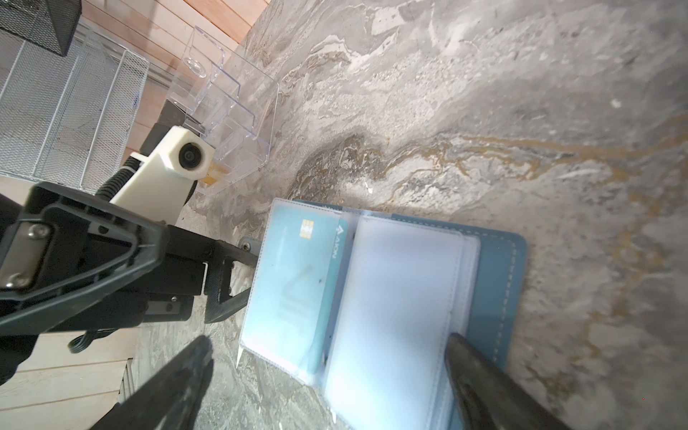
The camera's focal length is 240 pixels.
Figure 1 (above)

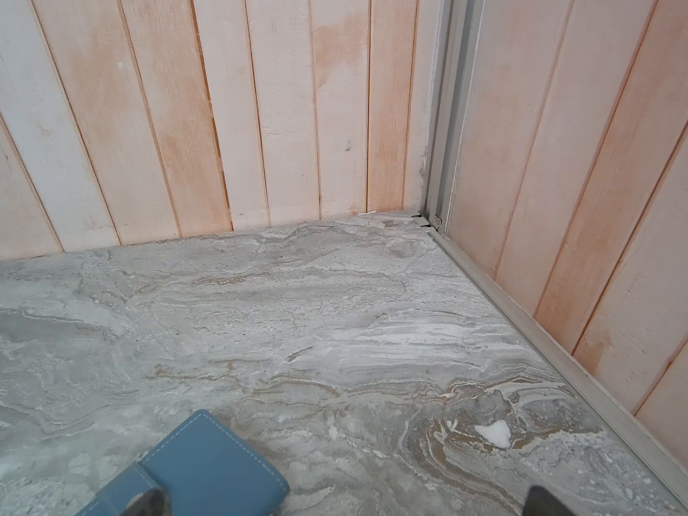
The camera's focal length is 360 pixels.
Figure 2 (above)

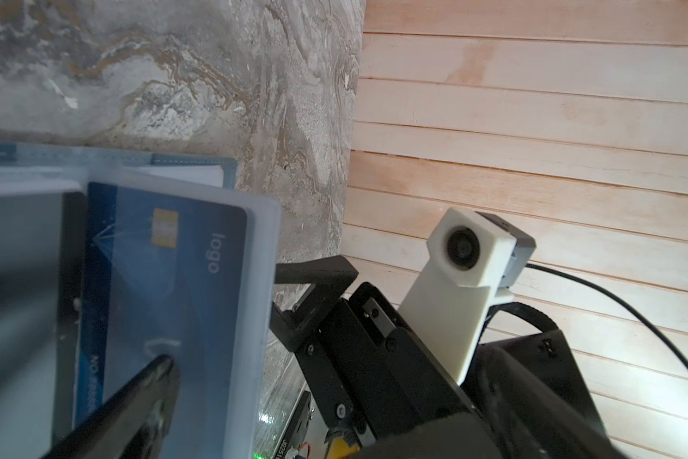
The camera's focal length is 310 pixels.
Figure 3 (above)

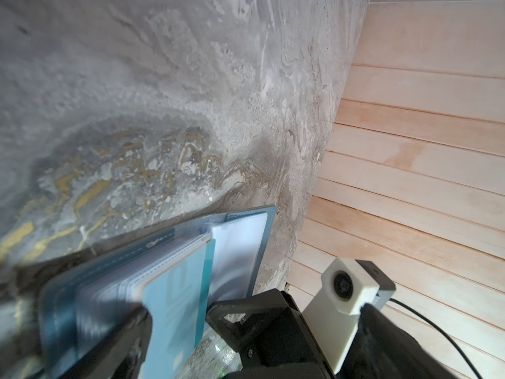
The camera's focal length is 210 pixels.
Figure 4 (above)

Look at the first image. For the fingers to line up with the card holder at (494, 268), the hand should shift 66mm to the right.
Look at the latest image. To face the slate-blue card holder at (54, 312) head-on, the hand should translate 69mm to the left and 20mm up.
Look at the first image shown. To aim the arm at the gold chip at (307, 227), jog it 11mm to the left and 7mm up.
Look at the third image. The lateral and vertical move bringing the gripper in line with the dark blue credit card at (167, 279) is 49mm to the left and 21mm up.
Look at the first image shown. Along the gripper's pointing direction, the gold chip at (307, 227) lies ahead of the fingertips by 74mm.
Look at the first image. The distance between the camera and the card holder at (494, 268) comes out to 92mm.
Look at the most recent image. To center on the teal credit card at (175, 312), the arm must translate left.
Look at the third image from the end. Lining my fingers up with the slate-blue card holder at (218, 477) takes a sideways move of 63mm to the left.
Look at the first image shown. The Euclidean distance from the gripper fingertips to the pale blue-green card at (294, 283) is 64mm.
